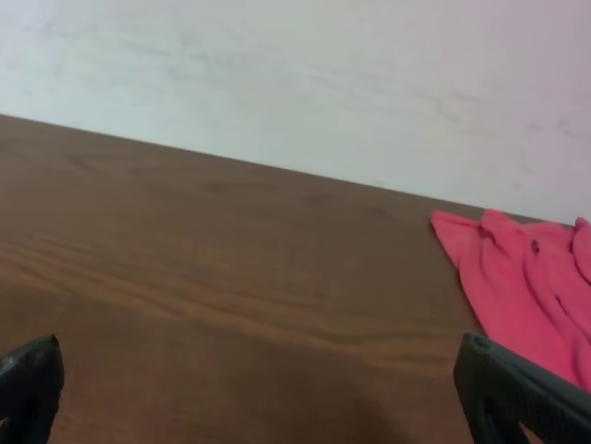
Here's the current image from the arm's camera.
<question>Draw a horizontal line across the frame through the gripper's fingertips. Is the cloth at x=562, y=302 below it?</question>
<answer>No.</answer>
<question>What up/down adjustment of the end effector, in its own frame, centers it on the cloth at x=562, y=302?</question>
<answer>Down 0.164 meters.</answer>
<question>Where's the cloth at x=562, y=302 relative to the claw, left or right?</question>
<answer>Right.</answer>
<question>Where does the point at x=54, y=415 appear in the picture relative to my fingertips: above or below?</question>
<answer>Below.</answer>
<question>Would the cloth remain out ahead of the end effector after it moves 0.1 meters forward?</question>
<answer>Yes.</answer>
